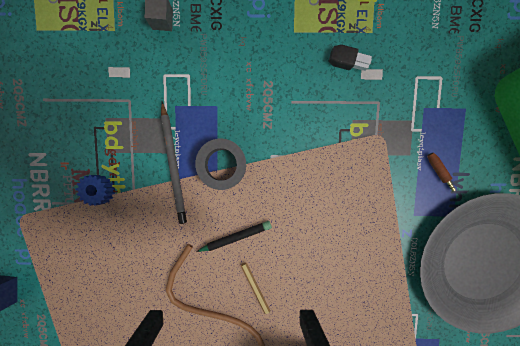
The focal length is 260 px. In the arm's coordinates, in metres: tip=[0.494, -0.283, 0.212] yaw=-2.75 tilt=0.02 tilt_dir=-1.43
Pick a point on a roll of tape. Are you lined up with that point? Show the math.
Roll of tape: pixel (203, 164)
Spot straight below the gripper: (239, 247)
Offset right in the picture ≈ -0.034 m
Offset up in the picture ≈ 0.090 m
Picture right, in the arm's axes = (cos(yaw), sin(yaw)) = (cos(-2.75), sin(-2.75)) = (-0.924, -0.382)
Picture up, in the arm's axes = (-sin(yaw), cos(yaw)) = (0.382, -0.924)
Move = offset right * picture right + offset up * picture up = -0.034 * (-0.924, -0.382) + 0.090 * (0.382, -0.924) = (0.066, -0.070) m
Goal = tip + move = (0.494, -0.283) + (0.066, -0.070) = (0.560, -0.353) m
Length of the move = sqrt(0.066^2 + (-0.070)^2) = 0.096 m
Lined up (within 0.02 m)? 0.096 >= 0.02, so no
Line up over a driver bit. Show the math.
Driver bit: pixel (255, 288)
Spot straight below the gripper: (239, 247)
Offset right in the picture ≈ 0.019 m
Offset up in the picture ≈ -0.046 m
Picture right, in the arm's axes = (cos(yaw), sin(yaw)) = (cos(-2.75), sin(-2.75)) = (-0.924, -0.382)
Picture up, in the arm's axes = (-sin(yaw), cos(yaw)) = (0.382, -0.924)
Move = offset right * picture right + offset up * picture up = 0.019 * (-0.924, -0.382) + (-0.046) * (0.382, -0.924) = (-0.035, 0.035) m
Goal = tip + move = (0.494, -0.283) + (-0.035, 0.035) = (0.459, -0.248) m
Length of the move = sqrt((-0.035)^2 + 0.035^2) = 0.049 m
Lined up before the move (within 0.02 m)? 0.049 >= 0.02, so no
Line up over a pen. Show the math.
Pen: pixel (236, 236)
Spot straight below the gripper: (239, 247)
Offset right in the picture ≈ -0.002 m
Offset up in the picture ≈ 0.014 m
Picture right, in the arm's axes = (cos(yaw), sin(yaw)) = (cos(-2.75), sin(-2.75)) = (-0.924, -0.382)
Picture up, in the arm's axes = (-sin(yaw), cos(yaw)) = (0.382, -0.924)
Move = offset right * picture right + offset up * picture up = -0.002 * (-0.924, -0.382) + 0.014 * (0.382, -0.924) = (0.007, -0.012) m
Goal = tip + move = (0.494, -0.283) + (0.007, -0.012) = (0.501, -0.295) m
Length of the move = sqrt(0.007^2 + (-0.012)^2) = 0.014 m
Lined up before the move (within 0.02 m)? 0.014 < 0.02, so yes
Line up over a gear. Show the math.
Gear: pixel (90, 190)
Spot straight below the gripper: (239, 247)
Offset right in the picture ≈ -0.155 m
Offset up in the picture ≈ 0.064 m
Picture right, in the arm's axes = (cos(yaw), sin(yaw)) = (cos(-2.75), sin(-2.75)) = (-0.924, -0.382)
Picture up, in the arm's axes = (-sin(yaw), cos(yaw)) = (0.382, -0.924)
Move = offset right * picture right + offset up * picture up = -0.155 * (-0.924, -0.382) + 0.064 * (0.382, -0.924) = (0.168, 0.000) m
Goal = tip + move = (0.494, -0.283) + (0.168, 0.000) = (0.662, -0.283) m
Length of the move = sqrt(0.168^2 + 0.000^2) = 0.168 m
Lined up before the move (within 0.02 m)? 0.168 >= 0.02, so no
